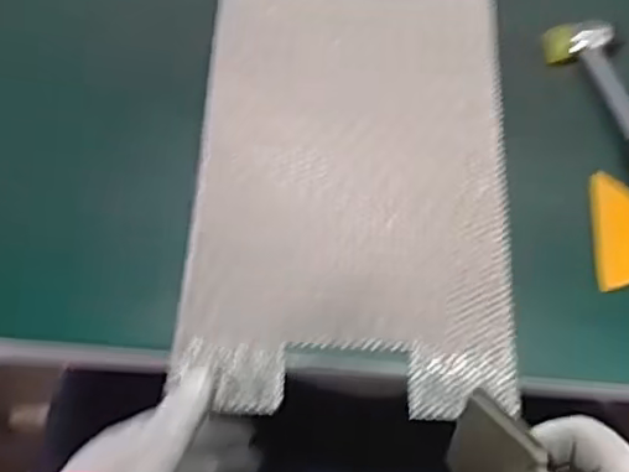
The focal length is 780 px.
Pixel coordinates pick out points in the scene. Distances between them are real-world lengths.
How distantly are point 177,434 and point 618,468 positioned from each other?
0.703 ft

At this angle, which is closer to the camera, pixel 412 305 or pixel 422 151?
pixel 412 305

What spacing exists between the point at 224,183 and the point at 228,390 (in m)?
0.135

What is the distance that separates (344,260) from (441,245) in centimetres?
6.3

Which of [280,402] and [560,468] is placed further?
[280,402]

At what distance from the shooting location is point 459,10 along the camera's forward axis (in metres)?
0.577

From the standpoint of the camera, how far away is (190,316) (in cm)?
46.5

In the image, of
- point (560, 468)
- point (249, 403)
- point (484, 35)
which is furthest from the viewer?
point (484, 35)

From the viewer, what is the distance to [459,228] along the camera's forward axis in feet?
1.660

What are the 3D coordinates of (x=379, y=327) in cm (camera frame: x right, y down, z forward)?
(4.0, 5.6, 47.9)

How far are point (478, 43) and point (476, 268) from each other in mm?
177

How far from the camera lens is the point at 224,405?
0.451m

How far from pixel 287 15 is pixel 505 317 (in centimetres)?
27.2

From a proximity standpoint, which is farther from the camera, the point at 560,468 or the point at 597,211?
the point at 597,211

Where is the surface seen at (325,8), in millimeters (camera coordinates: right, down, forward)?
(8, -171, 582)

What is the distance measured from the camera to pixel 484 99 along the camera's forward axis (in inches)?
21.44

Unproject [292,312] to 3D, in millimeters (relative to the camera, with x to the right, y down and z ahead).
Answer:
(-13, 47, 479)

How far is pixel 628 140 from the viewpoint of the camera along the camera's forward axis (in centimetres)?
53.6

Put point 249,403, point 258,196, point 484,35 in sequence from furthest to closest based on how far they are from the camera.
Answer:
point 484,35, point 258,196, point 249,403

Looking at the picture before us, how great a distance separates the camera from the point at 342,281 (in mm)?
493

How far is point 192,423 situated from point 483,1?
372 millimetres

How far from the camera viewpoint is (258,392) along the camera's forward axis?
456 mm

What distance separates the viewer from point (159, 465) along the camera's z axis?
0.396 meters
